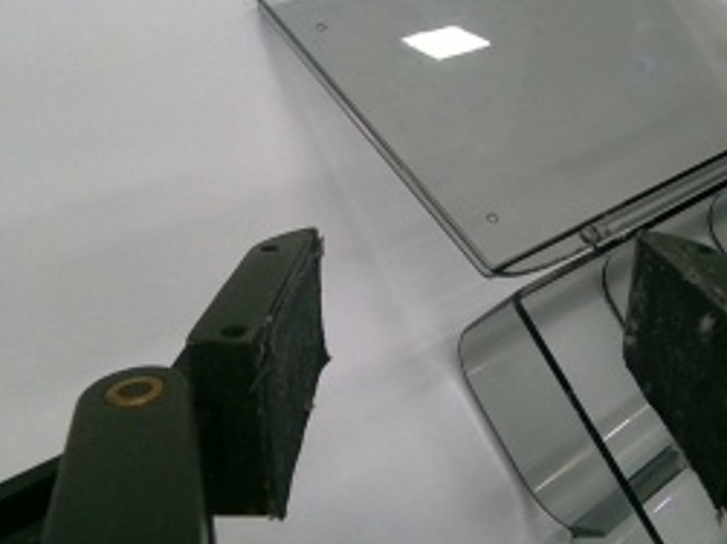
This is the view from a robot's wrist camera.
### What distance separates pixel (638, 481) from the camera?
17.0 cm

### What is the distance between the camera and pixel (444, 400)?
17.8 cm

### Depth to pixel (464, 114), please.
21.5 cm

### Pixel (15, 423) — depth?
15.0 cm

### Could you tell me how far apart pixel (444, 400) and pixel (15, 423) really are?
10.6 cm

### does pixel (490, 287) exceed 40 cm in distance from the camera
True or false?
false

